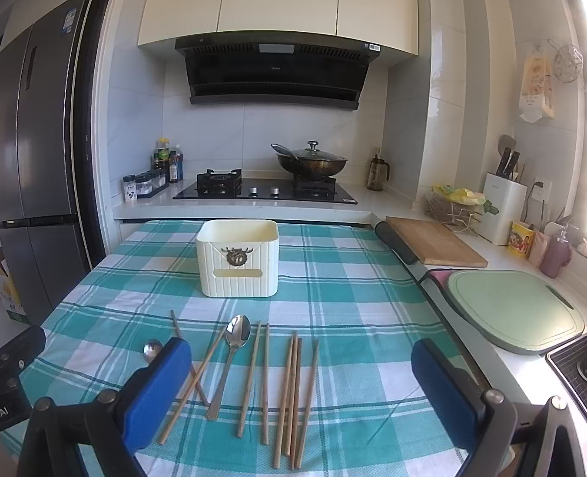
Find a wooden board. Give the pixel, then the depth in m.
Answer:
[435,242], 0.676 m

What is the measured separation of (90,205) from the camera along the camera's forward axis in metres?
0.82

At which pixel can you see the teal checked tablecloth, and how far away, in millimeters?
(348,289), 583 millimeters

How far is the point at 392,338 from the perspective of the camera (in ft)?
1.43

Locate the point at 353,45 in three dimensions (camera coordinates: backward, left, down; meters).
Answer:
(-0.915, -0.252, -0.846)

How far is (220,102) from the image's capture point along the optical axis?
4.267 ft

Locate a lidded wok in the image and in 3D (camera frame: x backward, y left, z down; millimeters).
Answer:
(311, 161), at (-1065, -72, -316)

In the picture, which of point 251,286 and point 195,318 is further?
point 251,286

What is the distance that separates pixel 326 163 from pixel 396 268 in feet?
1.90

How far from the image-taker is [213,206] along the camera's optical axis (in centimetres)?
93.1

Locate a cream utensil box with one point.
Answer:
(239, 257)

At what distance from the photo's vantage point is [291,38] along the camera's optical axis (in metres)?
0.90

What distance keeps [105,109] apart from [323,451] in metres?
1.16

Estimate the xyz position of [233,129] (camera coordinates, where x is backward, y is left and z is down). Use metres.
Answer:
(-1.363, 0.333, -0.606)

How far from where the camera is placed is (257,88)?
46.68 inches

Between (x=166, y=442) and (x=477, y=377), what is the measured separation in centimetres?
48.4

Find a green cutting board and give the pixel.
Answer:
[513,307]

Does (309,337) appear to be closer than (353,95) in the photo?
Yes

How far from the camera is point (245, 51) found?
1008 millimetres

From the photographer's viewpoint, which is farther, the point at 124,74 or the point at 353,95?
the point at 353,95

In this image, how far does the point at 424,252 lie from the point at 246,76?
1127 millimetres

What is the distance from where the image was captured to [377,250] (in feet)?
2.62
